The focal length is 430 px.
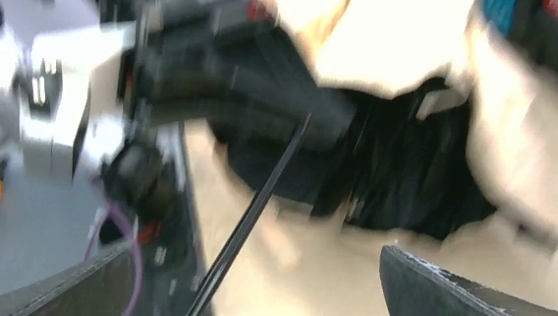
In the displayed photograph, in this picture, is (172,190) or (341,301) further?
(172,190)

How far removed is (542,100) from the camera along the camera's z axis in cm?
60.0

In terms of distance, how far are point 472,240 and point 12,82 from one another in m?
0.485

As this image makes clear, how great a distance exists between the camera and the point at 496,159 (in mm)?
336

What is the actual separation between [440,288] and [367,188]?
1.254 feet

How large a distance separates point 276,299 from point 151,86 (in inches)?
14.85

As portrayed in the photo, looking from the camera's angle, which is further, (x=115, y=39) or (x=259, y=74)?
(x=259, y=74)

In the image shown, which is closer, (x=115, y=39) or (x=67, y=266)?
(x=115, y=39)

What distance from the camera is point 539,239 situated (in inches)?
19.03

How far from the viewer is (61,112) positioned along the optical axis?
190mm

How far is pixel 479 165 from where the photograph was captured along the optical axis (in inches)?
13.84

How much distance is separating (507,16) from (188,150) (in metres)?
0.524

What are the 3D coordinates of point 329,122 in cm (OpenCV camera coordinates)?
(3.0, -2.2, 25.8)

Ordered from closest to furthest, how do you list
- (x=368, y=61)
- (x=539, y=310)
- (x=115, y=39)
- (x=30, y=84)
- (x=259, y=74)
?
1. (x=539, y=310)
2. (x=30, y=84)
3. (x=115, y=39)
4. (x=259, y=74)
5. (x=368, y=61)

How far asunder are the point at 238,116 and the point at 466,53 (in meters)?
0.183

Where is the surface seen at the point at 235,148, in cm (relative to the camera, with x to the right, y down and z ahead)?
(-3.2, -0.7, 30.4)

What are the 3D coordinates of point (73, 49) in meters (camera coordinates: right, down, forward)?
(-0.101, -0.053, 0.201)

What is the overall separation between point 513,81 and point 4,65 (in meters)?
0.333

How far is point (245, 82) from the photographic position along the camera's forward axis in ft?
0.774

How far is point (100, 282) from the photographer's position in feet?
0.370

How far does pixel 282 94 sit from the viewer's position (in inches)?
9.70

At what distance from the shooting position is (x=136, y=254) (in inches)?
24.02

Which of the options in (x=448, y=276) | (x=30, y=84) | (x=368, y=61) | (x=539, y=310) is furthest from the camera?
(x=368, y=61)
